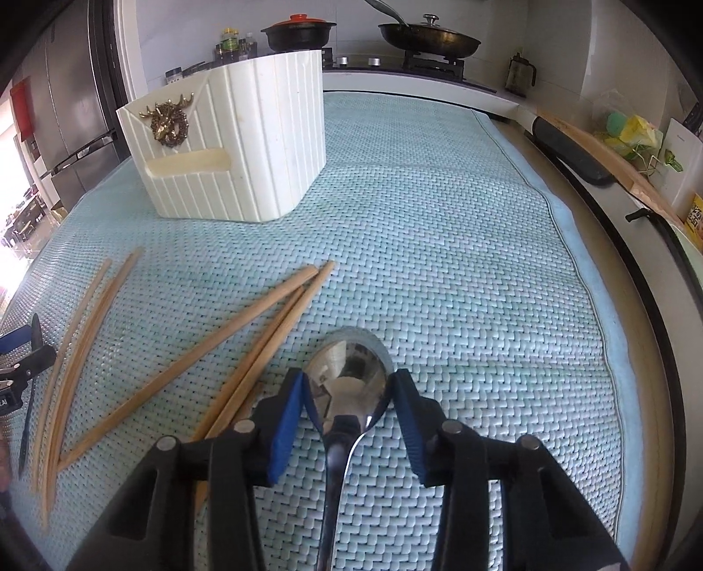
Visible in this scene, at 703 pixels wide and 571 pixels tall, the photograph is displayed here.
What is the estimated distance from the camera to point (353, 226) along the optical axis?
0.632 ft

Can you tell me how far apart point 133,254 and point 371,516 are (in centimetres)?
26.4

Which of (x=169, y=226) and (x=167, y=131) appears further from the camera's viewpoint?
(x=169, y=226)

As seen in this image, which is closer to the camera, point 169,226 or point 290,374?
point 290,374

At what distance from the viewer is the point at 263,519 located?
0.288 ft

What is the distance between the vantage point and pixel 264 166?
16.0 cm

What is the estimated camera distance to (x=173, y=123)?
0.125 m

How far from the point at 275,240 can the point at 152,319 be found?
103 mm

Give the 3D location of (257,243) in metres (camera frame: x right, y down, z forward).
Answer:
(-0.064, -0.043, 0.182)

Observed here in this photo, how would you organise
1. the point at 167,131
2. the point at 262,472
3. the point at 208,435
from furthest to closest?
the point at 167,131
the point at 208,435
the point at 262,472

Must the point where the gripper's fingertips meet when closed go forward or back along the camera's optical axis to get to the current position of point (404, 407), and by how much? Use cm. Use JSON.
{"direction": "back", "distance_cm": 3.2}

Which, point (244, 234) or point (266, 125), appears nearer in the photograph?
point (266, 125)

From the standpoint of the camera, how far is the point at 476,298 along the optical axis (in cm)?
15.8

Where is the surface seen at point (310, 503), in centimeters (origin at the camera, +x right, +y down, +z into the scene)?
(-1.6, 8.7, 9.4)

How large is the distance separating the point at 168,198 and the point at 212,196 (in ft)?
0.184

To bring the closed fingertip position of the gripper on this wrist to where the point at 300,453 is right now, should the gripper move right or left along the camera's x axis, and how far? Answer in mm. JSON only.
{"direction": "left", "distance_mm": 22}

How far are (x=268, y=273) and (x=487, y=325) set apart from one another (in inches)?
5.46

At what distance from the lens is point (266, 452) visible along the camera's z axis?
2.73 inches

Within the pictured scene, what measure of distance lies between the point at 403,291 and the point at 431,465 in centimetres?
11.0

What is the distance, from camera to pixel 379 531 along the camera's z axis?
0.281 ft

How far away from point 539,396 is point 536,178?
30.9 cm

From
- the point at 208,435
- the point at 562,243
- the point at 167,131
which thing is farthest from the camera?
the point at 562,243

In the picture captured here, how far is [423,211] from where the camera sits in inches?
8.31

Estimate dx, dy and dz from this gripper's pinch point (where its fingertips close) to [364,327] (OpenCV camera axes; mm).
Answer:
(8, -24, 17)

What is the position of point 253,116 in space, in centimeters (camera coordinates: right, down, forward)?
(-5.7, -11.4, 12.7)

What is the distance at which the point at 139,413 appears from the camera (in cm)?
11.0

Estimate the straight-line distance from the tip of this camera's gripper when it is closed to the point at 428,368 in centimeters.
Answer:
4.1
